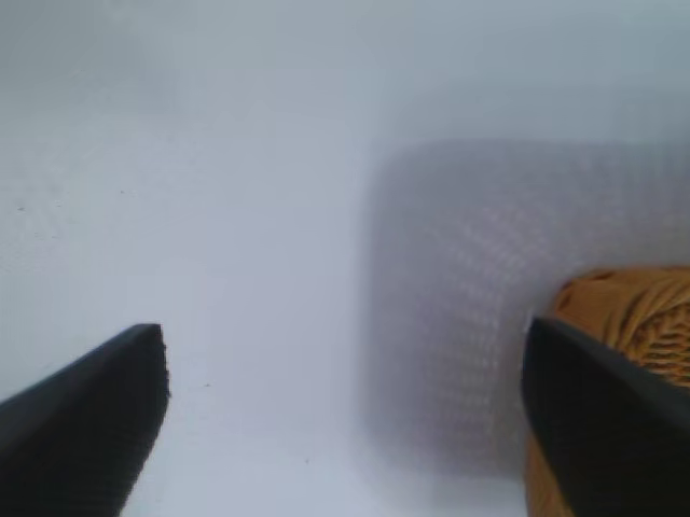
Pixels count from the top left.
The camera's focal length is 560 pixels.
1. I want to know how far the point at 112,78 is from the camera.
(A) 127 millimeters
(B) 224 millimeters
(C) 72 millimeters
(B)
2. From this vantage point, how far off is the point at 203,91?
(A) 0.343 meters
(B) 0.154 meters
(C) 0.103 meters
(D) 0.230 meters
(D)
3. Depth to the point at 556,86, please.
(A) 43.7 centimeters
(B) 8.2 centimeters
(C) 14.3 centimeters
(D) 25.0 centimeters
(D)
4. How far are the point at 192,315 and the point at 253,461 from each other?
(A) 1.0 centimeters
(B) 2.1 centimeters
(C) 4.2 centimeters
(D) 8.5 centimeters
(D)
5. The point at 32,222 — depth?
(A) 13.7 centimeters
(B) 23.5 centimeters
(B)
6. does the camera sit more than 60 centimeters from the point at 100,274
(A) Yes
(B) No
(B)
